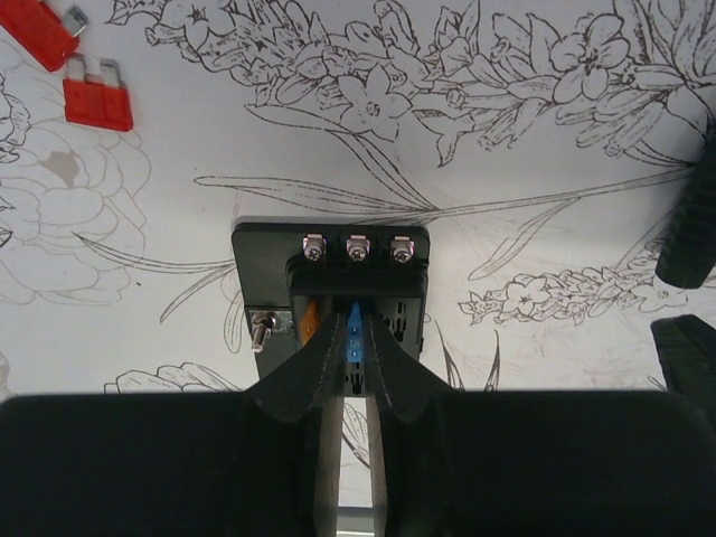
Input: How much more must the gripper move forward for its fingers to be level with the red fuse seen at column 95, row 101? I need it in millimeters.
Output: Looks like 41 mm.
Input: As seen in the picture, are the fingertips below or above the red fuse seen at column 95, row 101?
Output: In the picture, the fingertips are below the red fuse seen at column 95, row 101.
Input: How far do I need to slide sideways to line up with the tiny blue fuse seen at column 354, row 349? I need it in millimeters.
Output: From here, 5 mm to the right.
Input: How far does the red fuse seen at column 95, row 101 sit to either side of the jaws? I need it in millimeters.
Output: Estimate: 73 mm to the left.
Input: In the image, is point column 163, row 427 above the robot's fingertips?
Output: No.
